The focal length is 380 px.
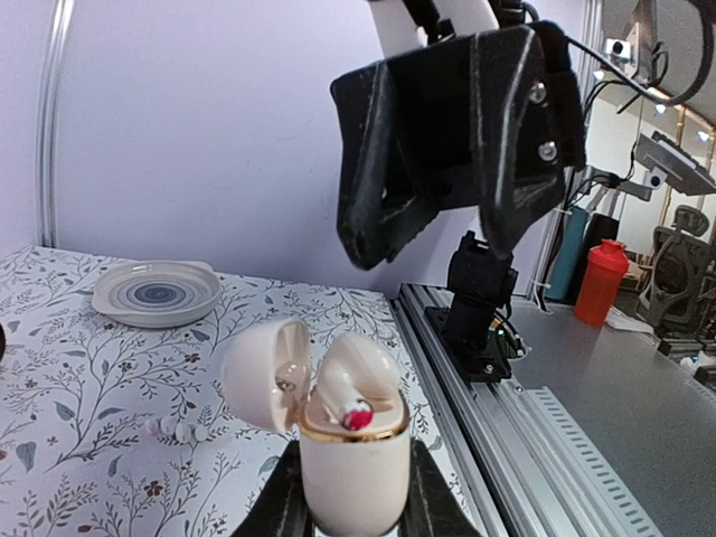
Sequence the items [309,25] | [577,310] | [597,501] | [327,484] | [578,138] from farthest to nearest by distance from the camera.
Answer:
[577,310], [309,25], [597,501], [578,138], [327,484]

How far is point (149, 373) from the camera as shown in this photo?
13.34 inches

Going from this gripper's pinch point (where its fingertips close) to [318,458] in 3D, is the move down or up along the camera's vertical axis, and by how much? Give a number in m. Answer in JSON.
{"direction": "up", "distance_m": 0.017}

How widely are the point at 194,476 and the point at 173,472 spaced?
0.02 meters

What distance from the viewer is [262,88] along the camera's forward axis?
58.4cm

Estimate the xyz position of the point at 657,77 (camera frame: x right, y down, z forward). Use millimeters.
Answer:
(493, -303, 434)

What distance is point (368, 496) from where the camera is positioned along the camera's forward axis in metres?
0.06

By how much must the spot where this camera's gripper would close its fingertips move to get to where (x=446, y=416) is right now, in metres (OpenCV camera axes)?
(0.095, 0.105, 0.270)

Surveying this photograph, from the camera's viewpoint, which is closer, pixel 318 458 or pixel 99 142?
pixel 318 458

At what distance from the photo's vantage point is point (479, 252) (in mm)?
458

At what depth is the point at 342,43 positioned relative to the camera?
0.57m

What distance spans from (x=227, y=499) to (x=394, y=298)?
0.54 m

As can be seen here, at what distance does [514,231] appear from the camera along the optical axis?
3.30 inches

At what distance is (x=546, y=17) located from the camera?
565 millimetres

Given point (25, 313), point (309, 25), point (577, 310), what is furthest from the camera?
point (577, 310)

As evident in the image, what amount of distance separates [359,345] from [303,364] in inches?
0.50

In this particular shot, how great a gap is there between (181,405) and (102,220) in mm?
502

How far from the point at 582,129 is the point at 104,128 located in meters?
0.74

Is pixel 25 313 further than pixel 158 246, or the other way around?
pixel 158 246

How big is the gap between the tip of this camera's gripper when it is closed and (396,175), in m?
0.10

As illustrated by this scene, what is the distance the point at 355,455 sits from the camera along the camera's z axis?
6.0 cm

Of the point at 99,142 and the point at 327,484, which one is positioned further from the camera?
the point at 99,142

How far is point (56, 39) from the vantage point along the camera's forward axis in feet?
1.58

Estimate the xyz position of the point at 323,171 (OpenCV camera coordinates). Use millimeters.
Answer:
(-52, -158, 641)

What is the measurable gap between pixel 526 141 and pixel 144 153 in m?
0.67

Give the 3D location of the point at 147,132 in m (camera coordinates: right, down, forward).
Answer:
(-0.370, -0.234, 0.586)

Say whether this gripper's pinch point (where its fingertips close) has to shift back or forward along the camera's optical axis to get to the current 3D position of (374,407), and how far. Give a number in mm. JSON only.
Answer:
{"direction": "back", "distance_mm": 24}
